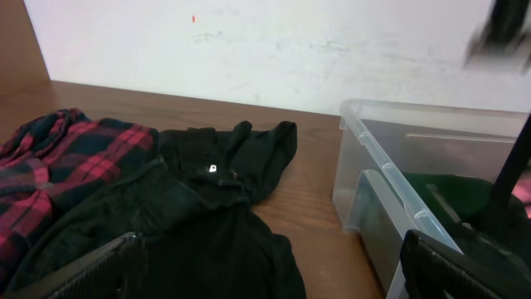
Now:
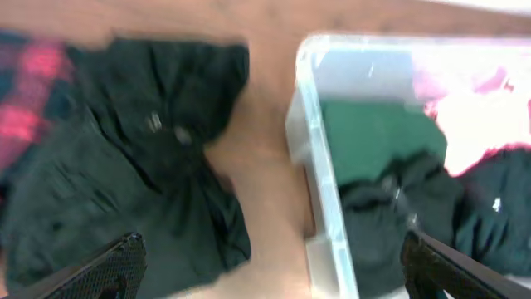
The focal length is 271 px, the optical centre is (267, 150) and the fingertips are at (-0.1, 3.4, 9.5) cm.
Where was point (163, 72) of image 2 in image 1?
[223, 141]
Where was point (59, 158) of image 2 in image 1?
[119, 183]
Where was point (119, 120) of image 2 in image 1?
[180, 165]
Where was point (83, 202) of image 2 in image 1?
[128, 215]
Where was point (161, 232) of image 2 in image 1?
[200, 257]
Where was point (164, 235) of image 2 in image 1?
[203, 259]
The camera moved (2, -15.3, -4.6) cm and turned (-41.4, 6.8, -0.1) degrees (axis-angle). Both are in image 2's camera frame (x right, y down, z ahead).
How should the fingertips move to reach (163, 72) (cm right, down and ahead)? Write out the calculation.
Match in image 1: (223, 141)
Lens distortion: small
Corrected for the turn = (223, 141) rotated by (41.4, -6.8, 0.1) degrees = (164, -111)
Disparity in y = -111 − 72 = -183 px
Pixels from centre = -111 − 150 = -261 px
Depth = (focal length × move down − pixels from centre × move ahead) ÷ disparity = (271 × (-15.3) − (-261) × (-4.6)) ÷ (-183) = (-4146.3 − 1200.6) ÷ (-183) = -5346.9 ÷ (-183) = 29.2 cm
Right of the camera = (x − centre x) × depth ÷ focal length = (163 − 267) × 29.2 ÷ 271 = -11.2 cm
Down from the camera = (y − centre y) × depth ÷ focal length = (72 − 150) × 29.2 ÷ 271 = -8.4 cm
Offset = (right, down, depth) − fingertips = (-11.2, -8.4, 29.2) − (-0.1, 3.4, 9.5) = (-11.1, -11.8, 19.7) cm
If I closed now, would that point be between the fingertips? no
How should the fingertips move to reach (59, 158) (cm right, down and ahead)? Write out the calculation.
Match in image 1: (119, 183)
Lens distortion: small
Corrected for the turn = (119, 183) rotated by (41.4, -6.8, 0.1) degrees = (35, -44)
Disparity in y = -44 − 158 = -202 px
Pixels from centre = -44 − 150 = -194 px
Depth = (focal length × move down − pixels from centre × move ahead) ÷ disparity = (271 × (-15.3) − (-194) × (-4.6)) ÷ (-202) = (-4146.3 − 892.4) ÷ (-202) = -5038.7 ÷ (-202) = 24.9 cm
Right of the camera ≈ -19.4 cm
Down from the camera ≈ 0.7 cm
Offset = (right, down, depth) − fingertips = (-19.4, 0.7, 24.9) − (-0.1, 3.4, 9.5) = (-19.3, -2.7, 15.4) cm
If I closed now, would that point be between the fingertips? no
